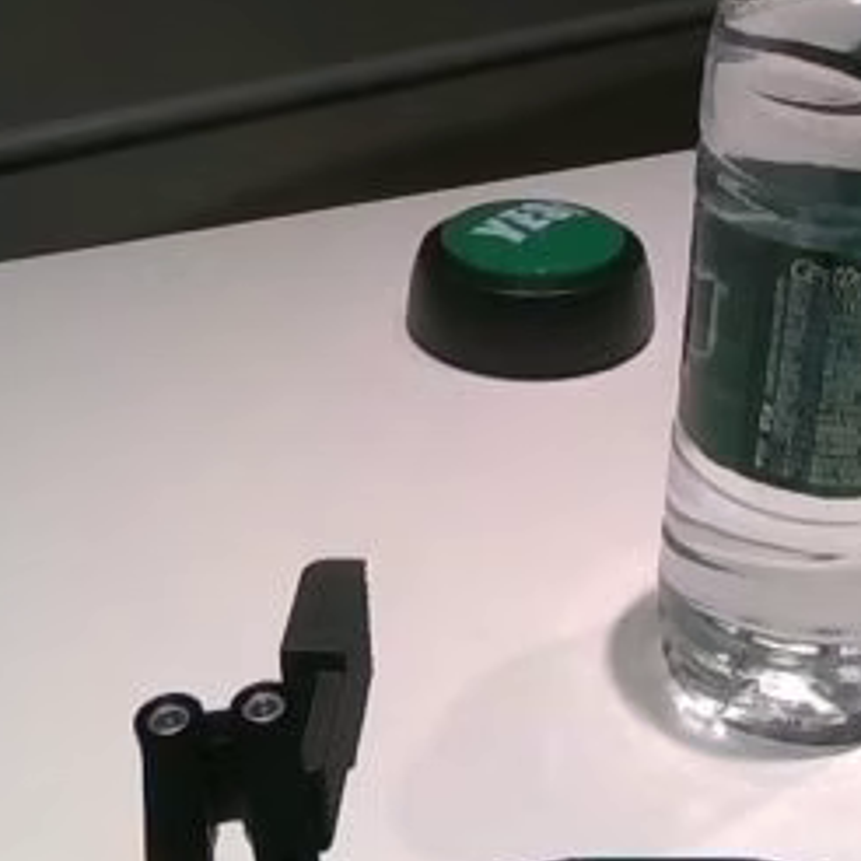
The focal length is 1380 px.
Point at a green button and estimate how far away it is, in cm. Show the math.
Pixel: (512, 239)
Edge pixels: (442, 239), (624, 239)
Size in the image = 624 - 442 = 182 px
Actual size ≈ 6.3 cm
Depth = focal length · actual size / size in the image = 1380 · 6.3 / 182 = 47.8 cm
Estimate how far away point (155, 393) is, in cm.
45.2
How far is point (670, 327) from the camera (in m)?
0.498
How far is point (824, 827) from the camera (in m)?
0.287
